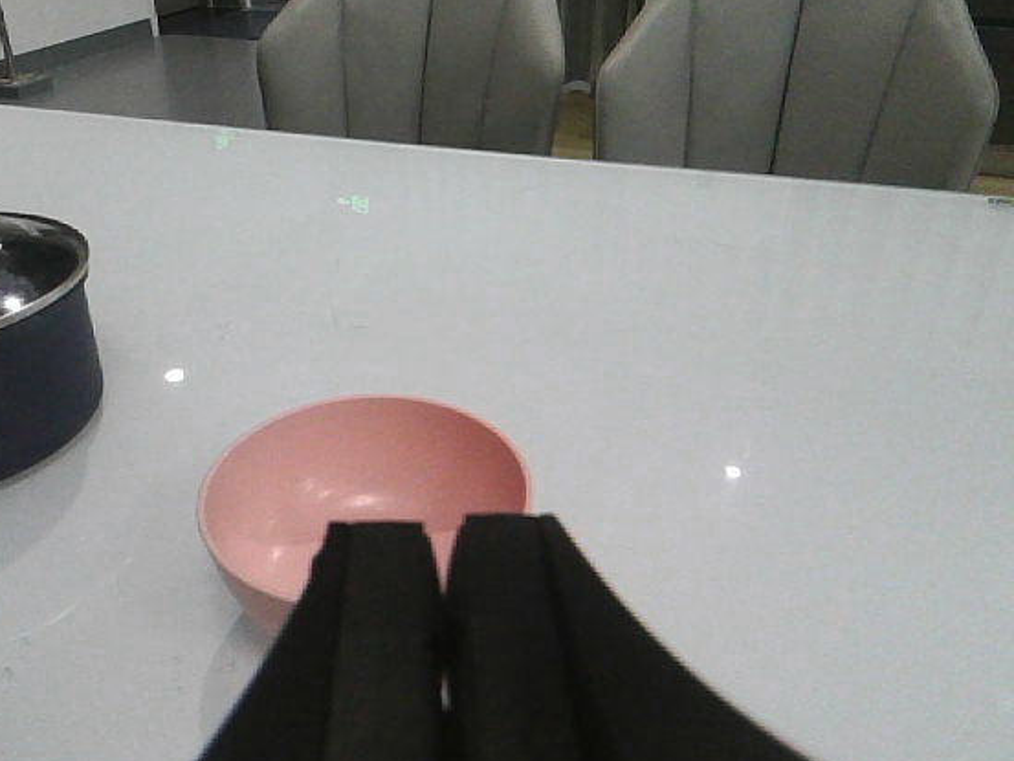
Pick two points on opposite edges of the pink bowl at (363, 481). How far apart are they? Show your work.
Actual size ~ 13.4 cm
Edge pixels: (205, 543), (514, 449)
Size in the image = sqrt((514 - 205)**2 + (543 - 449)**2) = 323 px
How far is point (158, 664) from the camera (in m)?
0.365
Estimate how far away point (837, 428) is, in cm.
50.4
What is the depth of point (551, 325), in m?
0.611
